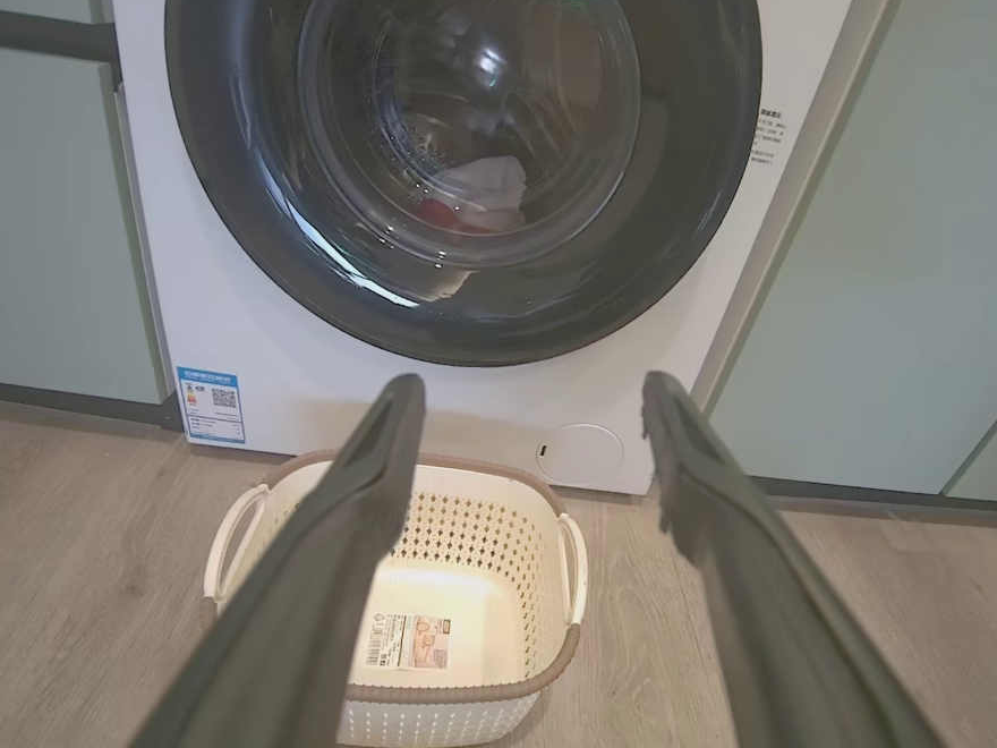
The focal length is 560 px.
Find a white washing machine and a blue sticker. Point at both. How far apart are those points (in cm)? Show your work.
White washing machine: pixel (465, 120), depth ≈ 51.2 cm
Blue sticker: pixel (207, 389), depth ≈ 64.9 cm
Offset in the image plane ≈ 41.7 cm
Depth offset = 64.9 - 51.2 = 13.7 cm
Distance = sqrt(offset in the image plane^2 + depth offset^2) = sqrt(41.7^2 + 13.7^2) = 43.9 cm
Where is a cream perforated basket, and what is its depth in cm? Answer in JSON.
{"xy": [485, 568], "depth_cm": 63.1}
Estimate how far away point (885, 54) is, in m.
0.482
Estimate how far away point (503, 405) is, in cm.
67.1
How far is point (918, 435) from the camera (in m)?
0.744
